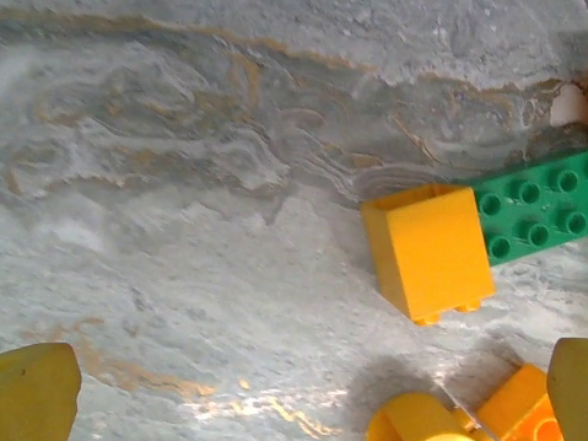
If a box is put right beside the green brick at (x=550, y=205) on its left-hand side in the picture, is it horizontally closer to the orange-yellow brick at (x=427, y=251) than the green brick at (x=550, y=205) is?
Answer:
Yes
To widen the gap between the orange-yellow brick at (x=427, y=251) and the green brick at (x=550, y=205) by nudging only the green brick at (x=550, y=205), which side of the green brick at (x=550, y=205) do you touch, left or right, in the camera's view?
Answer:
Left
